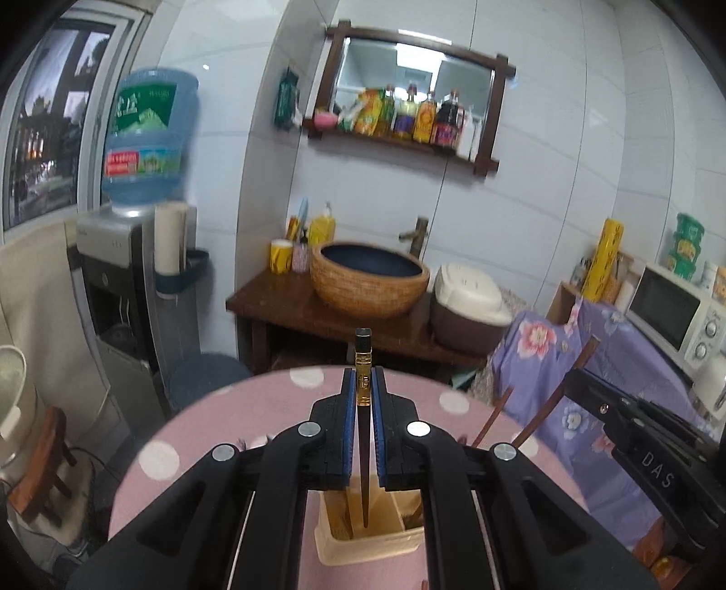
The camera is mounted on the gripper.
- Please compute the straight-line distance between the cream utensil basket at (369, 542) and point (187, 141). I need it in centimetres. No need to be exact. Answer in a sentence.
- The Euclidean distance from the cream utensil basket at (369, 542) to point (187, 141) measures 99 centimetres.
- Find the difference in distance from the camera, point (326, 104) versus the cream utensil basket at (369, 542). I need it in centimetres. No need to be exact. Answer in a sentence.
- Compared with the cream utensil basket at (369, 542), point (326, 104) is farther from the lens by 71 centimetres.
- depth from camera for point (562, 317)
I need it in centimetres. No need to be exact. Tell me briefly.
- Along the camera's viewing axis, point (562, 317) is 104 centimetres out.
